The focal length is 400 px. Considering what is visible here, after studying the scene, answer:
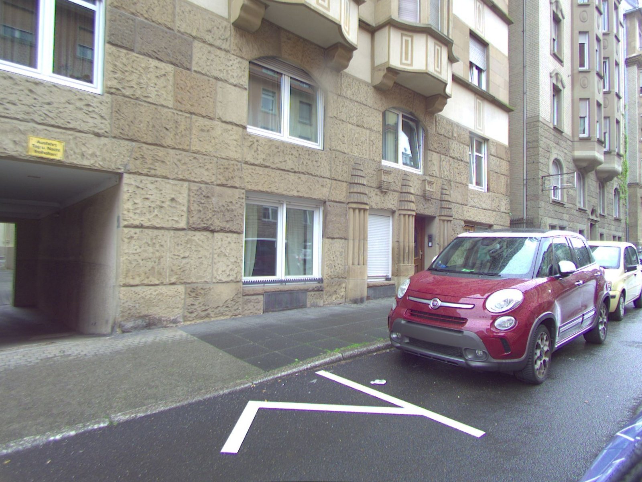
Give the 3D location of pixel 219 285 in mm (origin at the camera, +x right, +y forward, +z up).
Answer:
(-1743, 6806, -732)

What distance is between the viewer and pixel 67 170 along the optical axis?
591cm

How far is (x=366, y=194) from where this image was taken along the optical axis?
30.0 feet

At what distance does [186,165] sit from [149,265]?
1651 millimetres

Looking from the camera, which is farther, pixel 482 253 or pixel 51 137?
pixel 482 253

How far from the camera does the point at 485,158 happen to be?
45.3 ft

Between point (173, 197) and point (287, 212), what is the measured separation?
7.91 ft

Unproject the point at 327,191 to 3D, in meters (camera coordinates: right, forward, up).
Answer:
(0.13, 8.50, 1.01)

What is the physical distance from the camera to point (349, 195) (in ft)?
29.3

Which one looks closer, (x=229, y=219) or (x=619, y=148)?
(x=229, y=219)

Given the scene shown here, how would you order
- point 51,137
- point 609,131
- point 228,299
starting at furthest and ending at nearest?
1. point 609,131
2. point 228,299
3. point 51,137

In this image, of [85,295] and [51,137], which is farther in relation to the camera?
[85,295]

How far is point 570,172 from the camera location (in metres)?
19.2

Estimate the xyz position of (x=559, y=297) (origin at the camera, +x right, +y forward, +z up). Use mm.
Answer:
(2688, 4578, -615)

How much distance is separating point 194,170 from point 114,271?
1.94 metres

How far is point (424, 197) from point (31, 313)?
36.3 feet

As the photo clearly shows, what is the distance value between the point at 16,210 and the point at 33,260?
1.70m

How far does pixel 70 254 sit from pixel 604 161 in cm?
2357

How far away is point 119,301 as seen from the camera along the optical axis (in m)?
5.78

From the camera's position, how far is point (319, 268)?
858cm

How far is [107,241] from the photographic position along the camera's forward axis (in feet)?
20.9

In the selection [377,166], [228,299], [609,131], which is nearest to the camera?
[228,299]

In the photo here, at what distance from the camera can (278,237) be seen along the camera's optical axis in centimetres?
785
